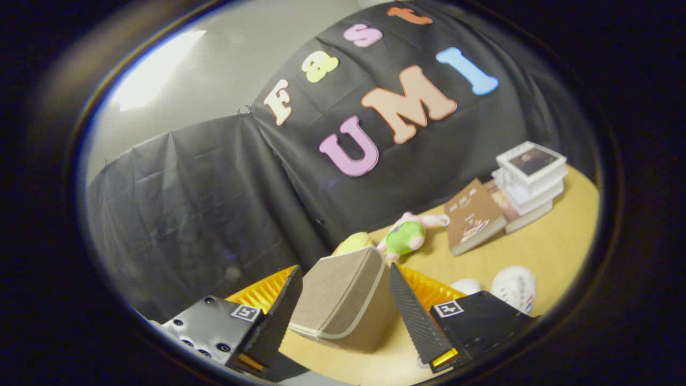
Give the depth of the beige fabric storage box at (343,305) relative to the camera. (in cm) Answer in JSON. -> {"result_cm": 24}
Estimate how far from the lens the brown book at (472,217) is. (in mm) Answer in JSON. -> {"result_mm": 389}
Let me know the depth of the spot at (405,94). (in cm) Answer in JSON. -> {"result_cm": 64}
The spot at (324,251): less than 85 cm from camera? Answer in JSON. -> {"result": false}
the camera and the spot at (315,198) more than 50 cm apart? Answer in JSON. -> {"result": true}
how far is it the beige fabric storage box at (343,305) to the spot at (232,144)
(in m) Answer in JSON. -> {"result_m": 1.28}
